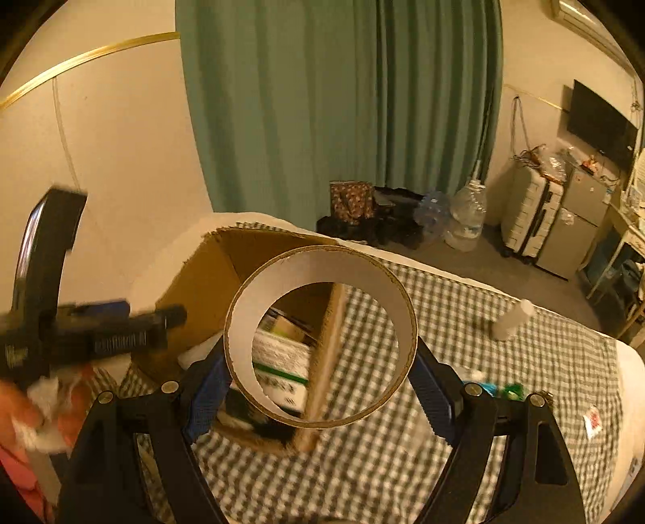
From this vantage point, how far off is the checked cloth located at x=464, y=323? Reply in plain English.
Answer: It's 0.393 m away.
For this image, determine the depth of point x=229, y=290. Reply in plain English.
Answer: It's roughly 0.447 m from the lens.
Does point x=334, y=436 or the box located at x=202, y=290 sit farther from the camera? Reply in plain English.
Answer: The box located at x=202, y=290, it's more distant.
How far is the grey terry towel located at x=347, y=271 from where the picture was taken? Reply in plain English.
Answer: I'd need a view that shows the grey terry towel, and this one doesn't.
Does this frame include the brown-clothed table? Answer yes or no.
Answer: No
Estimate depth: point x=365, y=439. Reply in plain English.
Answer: Maybe 0.281 m.
